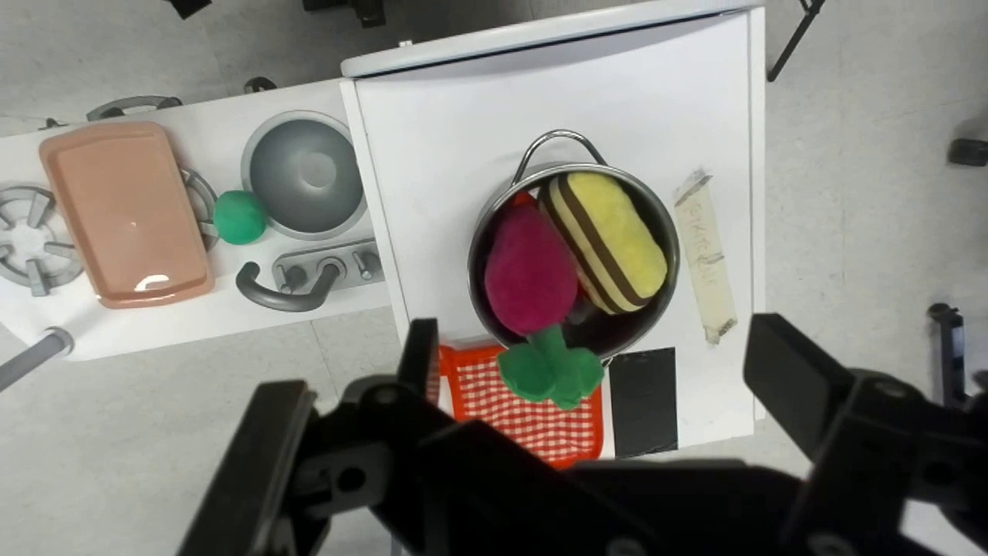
which farther the grey faucet or the magenta toy: grey faucet
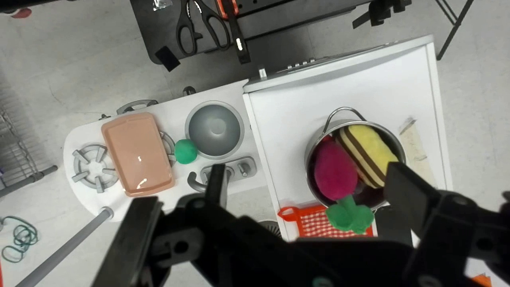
which farther the magenta-pink plush or the green ball: green ball
